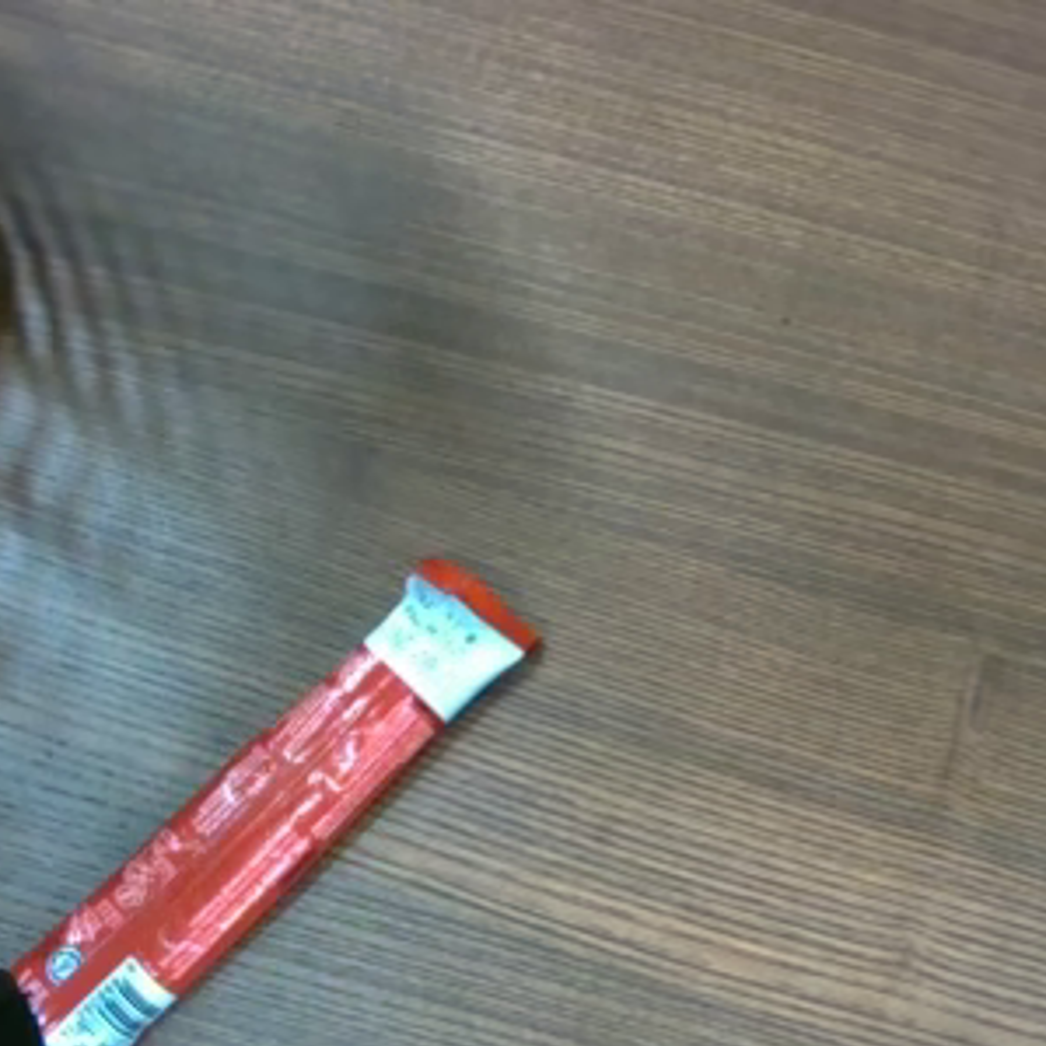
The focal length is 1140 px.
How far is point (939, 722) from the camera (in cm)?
28.2
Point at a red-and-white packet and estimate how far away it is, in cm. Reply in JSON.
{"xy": [173, 911], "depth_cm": 24.6}
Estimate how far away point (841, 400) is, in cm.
30.5
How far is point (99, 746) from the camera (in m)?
0.265
